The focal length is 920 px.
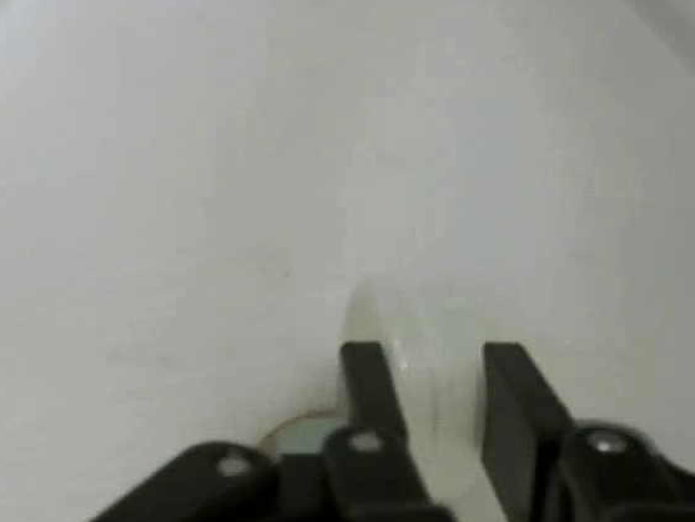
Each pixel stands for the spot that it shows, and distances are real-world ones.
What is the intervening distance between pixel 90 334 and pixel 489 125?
111mm

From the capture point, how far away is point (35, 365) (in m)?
0.21

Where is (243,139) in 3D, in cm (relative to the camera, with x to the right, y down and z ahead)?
(-2.5, -2.9, 21.6)

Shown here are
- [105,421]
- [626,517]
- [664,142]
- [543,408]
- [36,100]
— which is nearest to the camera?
[626,517]

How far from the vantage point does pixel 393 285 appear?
0.24 meters

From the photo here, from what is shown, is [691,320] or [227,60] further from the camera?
[691,320]

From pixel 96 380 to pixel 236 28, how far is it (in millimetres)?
90

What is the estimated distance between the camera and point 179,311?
22.2 cm

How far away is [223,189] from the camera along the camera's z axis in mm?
217

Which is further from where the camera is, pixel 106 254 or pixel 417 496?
pixel 106 254

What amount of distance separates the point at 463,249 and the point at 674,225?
6.2cm

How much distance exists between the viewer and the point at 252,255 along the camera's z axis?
0.22 meters

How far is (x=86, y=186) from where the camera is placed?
20.7 centimetres

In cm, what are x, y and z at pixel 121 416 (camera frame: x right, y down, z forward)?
(-5.7, 3.9, 22.4)

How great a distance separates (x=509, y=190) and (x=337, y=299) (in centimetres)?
5.2

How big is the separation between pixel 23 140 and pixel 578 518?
5.66 inches

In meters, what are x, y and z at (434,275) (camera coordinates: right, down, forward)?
(0.022, 0.004, 0.241)

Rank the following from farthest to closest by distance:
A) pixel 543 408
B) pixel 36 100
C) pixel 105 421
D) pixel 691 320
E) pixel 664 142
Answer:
pixel 691 320 → pixel 664 142 → pixel 105 421 → pixel 36 100 → pixel 543 408

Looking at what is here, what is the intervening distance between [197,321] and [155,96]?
55 mm

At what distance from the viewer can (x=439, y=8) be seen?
222mm

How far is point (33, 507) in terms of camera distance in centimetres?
22.2

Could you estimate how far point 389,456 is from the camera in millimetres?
124

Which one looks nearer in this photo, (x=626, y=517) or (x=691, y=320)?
(x=626, y=517)
